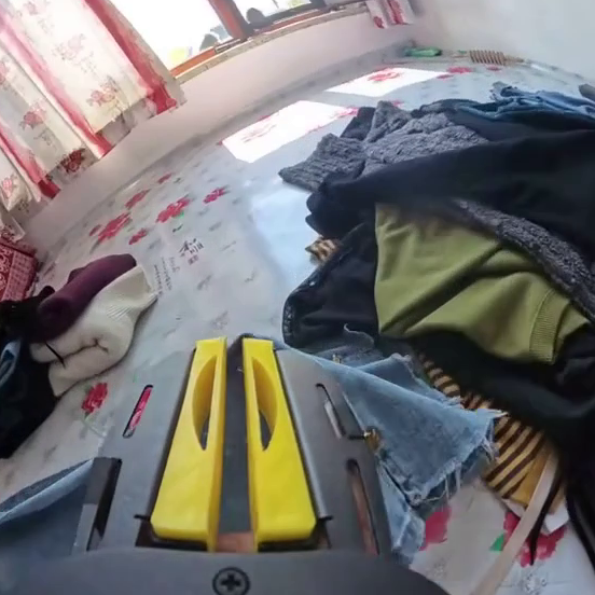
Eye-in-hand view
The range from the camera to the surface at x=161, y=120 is 140cm.
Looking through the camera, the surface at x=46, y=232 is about 135cm away.
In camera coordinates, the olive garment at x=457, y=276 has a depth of 37cm.
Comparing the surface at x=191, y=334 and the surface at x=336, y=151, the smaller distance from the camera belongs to the surface at x=191, y=334.
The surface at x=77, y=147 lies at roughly 122cm from the camera.
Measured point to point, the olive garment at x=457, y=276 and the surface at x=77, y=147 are 174cm apart.
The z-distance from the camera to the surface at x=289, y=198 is 80cm.
